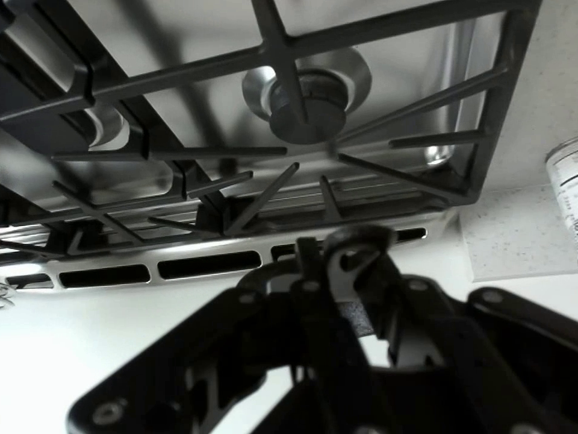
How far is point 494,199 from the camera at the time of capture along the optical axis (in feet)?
1.73

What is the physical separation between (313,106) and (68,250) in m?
0.36

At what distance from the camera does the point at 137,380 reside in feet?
0.29

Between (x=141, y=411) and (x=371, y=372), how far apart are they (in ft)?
0.15

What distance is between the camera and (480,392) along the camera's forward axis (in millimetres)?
81

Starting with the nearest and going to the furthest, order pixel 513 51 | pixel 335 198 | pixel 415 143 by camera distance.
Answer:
pixel 513 51, pixel 415 143, pixel 335 198

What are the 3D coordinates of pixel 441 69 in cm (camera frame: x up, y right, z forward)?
(11.8, 12.1, 36.5)

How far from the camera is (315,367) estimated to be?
3.46 inches

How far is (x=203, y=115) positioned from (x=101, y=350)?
39.3cm

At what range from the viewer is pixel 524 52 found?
291mm

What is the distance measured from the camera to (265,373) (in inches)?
4.85

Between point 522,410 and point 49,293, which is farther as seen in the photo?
point 49,293

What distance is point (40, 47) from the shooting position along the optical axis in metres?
0.31

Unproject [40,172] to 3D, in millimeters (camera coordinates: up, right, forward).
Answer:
(44, -246, 419)

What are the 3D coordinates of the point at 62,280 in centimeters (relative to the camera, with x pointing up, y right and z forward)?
(-8.7, -30.9, 58.1)

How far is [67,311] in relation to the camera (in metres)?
0.61

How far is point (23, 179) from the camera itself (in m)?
0.43

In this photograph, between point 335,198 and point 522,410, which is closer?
point 522,410

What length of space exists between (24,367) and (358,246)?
64.8cm

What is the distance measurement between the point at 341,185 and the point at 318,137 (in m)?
0.08

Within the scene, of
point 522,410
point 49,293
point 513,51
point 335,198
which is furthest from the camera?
point 49,293

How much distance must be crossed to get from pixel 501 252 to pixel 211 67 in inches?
15.46
